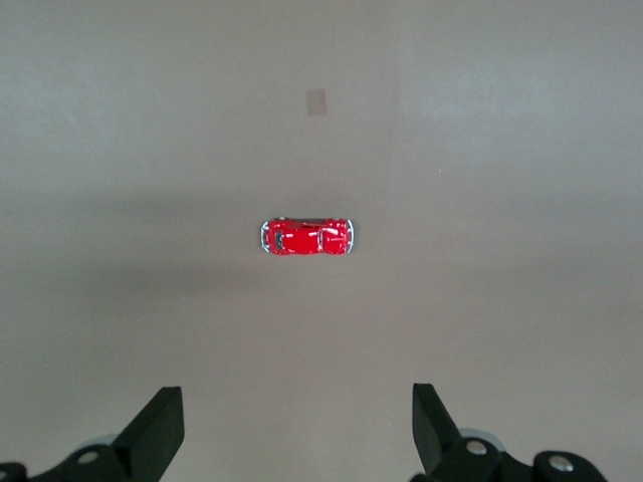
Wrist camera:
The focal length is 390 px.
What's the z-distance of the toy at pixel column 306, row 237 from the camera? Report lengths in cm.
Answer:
48.5 cm
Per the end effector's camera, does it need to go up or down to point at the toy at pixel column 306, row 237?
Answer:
Up
